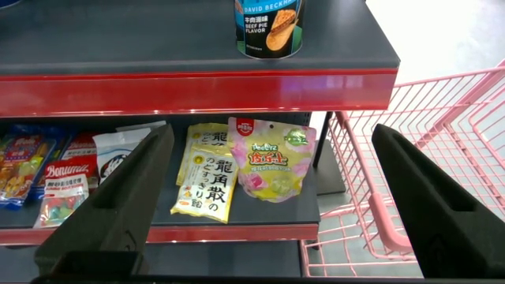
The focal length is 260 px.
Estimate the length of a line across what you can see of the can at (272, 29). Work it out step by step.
Physical span: about 6.2 cm
Edges: (236, 29), (302, 29)
Apparent span = 302 - 236 = 66 px
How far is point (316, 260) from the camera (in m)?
0.98
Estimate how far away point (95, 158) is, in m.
0.65
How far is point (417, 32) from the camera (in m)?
1.77
